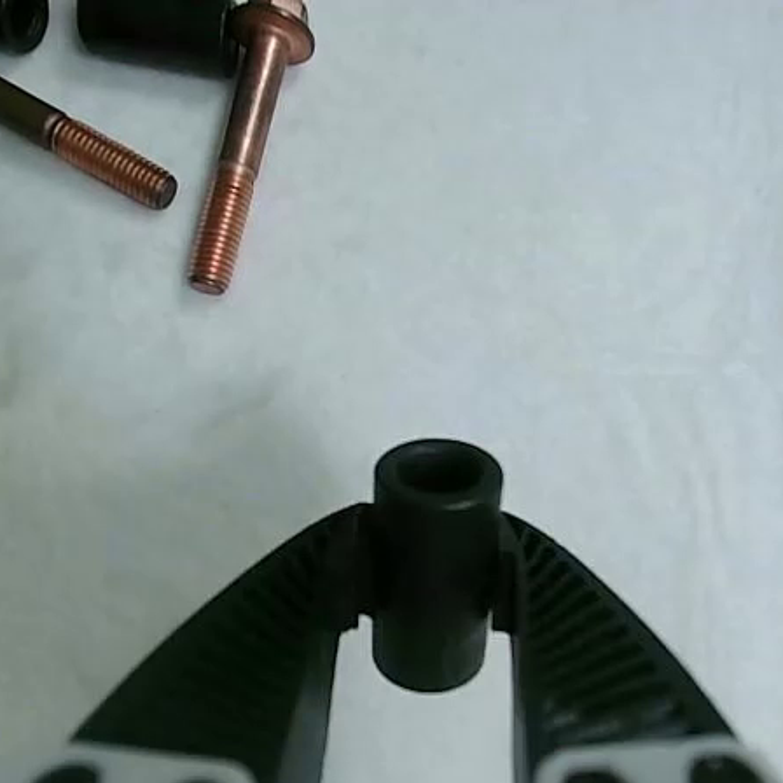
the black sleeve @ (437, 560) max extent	4.3cm
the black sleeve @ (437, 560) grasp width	2.0cm
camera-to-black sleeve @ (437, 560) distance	12.0cm
